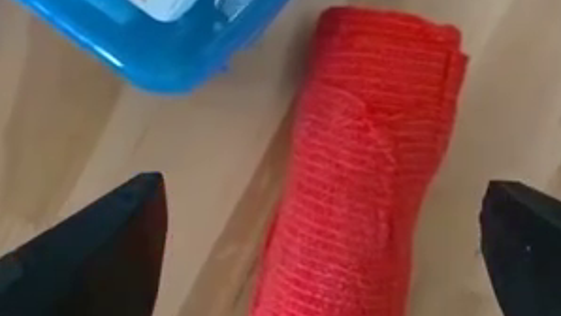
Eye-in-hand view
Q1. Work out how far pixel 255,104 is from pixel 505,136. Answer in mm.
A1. 90

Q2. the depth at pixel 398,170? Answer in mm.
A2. 165

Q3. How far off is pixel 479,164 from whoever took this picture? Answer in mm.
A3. 214

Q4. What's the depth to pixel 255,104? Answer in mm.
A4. 190

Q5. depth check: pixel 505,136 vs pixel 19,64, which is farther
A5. pixel 505,136

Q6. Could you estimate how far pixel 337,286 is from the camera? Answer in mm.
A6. 170

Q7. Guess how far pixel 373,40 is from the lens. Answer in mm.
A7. 161

